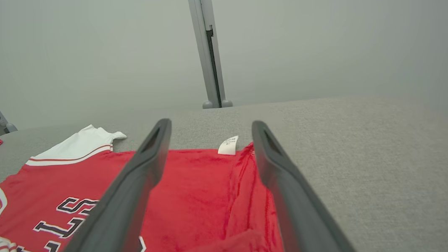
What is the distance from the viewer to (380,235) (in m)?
0.20

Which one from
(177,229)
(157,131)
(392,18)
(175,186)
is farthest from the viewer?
(392,18)

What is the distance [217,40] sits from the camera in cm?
63.8

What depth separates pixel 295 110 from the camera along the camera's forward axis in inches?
15.89

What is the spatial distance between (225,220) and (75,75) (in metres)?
0.82

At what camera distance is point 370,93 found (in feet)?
2.26

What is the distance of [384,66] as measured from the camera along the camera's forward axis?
64.0 centimetres

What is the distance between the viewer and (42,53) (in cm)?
69.3

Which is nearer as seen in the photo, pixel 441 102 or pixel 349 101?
pixel 349 101

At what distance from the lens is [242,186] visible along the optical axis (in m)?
0.24

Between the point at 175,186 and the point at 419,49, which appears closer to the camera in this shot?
the point at 175,186

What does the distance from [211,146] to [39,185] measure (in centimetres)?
27.3

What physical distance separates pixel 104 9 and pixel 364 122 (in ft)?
2.47

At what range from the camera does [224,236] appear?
20.7 centimetres

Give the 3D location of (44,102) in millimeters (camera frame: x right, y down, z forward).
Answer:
(-770, -98, 815)

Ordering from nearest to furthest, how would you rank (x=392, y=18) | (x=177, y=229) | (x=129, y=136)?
(x=177, y=229) → (x=129, y=136) → (x=392, y=18)

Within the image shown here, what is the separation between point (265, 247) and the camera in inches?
7.08

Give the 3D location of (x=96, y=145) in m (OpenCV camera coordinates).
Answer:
(-0.237, 0.035, 0.367)

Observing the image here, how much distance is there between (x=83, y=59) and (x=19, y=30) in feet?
0.82

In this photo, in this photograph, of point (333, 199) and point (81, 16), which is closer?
point (333, 199)

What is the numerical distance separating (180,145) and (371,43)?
0.64 meters

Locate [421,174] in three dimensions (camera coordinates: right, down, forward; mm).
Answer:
(231, 57, 244)

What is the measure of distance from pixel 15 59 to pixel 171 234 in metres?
0.98
